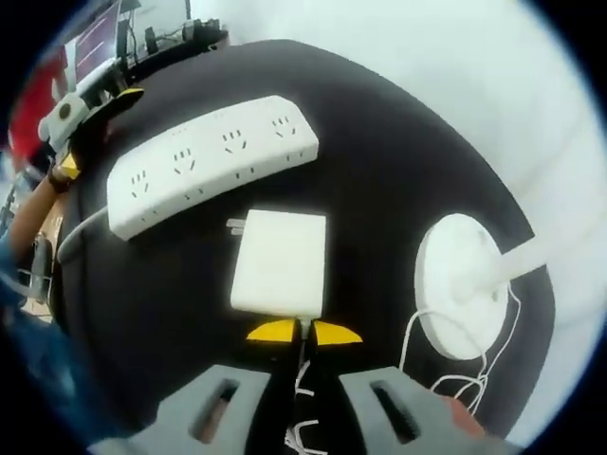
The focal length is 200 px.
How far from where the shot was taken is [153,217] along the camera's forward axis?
131mm

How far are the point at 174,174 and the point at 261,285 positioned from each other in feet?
0.365

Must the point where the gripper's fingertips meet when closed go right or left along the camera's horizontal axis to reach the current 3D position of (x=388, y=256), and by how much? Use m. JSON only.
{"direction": "right", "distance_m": 0.056}

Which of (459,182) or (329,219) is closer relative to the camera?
(329,219)

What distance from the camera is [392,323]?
12.7 cm

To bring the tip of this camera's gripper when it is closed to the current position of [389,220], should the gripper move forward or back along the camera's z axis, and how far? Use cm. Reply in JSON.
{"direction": "forward", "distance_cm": 3.7}

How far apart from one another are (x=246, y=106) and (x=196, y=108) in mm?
115

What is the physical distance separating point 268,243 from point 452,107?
0.458m

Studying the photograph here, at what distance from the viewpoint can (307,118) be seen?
0.710 ft

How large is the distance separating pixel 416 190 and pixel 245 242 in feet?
0.577

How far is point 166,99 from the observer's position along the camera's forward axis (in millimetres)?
233

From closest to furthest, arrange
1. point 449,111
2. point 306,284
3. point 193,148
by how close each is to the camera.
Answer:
point 306,284
point 193,148
point 449,111

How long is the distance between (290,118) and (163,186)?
125 millimetres

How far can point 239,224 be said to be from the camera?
0.485ft

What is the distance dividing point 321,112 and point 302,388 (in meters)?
0.285

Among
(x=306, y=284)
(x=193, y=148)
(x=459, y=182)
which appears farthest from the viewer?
(x=459, y=182)

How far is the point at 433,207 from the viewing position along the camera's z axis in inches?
7.05

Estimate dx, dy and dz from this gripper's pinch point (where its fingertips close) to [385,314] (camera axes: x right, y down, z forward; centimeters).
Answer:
(4.8, 0.7, 0.2)

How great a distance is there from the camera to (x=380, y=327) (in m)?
0.126

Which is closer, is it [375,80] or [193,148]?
[193,148]

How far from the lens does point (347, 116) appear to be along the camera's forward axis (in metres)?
0.229

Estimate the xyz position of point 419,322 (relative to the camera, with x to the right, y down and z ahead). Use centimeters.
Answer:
(9.2, 7.4, 12.8)

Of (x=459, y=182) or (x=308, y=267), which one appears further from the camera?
(x=459, y=182)

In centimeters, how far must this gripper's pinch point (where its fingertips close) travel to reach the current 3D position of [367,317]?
3.4

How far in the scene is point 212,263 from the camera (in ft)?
0.441

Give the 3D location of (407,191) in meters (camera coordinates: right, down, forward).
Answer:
(0.105, -0.040, 0.183)

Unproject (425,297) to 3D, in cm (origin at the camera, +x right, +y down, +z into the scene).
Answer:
(9.1, 5.0, 12.5)
